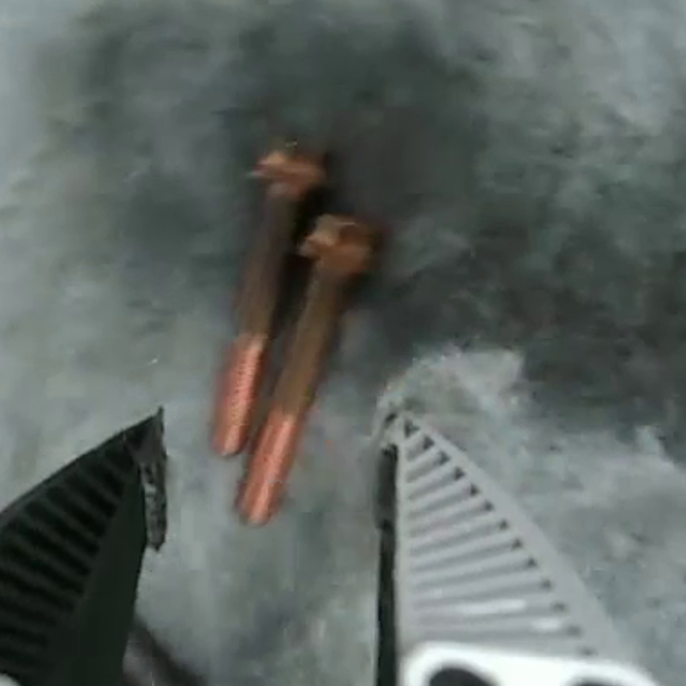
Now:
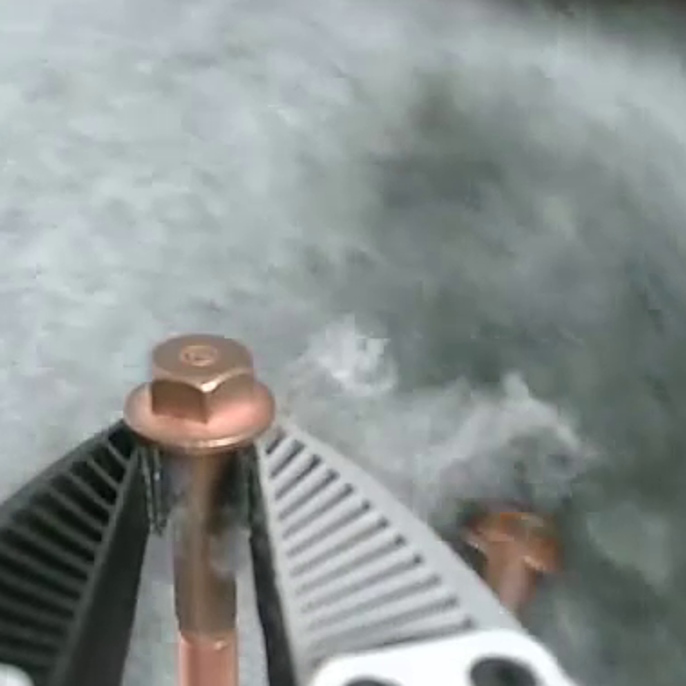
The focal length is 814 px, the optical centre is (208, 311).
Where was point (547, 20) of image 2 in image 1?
out of view
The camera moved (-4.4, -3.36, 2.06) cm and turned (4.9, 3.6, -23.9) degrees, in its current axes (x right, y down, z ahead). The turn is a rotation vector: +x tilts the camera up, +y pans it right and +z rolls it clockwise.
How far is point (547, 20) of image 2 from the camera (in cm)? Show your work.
Match in image 1: out of view, so can't triangulate
Depth ≈ 18.0 cm
